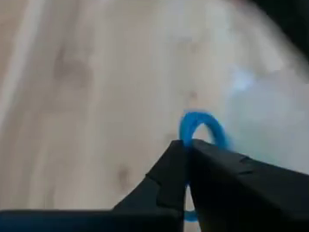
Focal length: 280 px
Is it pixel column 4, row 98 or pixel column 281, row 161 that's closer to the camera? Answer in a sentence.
The nearer one is pixel column 4, row 98.
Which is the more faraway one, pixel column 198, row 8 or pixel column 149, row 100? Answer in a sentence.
Pixel column 198, row 8 is the farther one.
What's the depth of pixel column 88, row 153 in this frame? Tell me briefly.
Close to 0.279 metres.
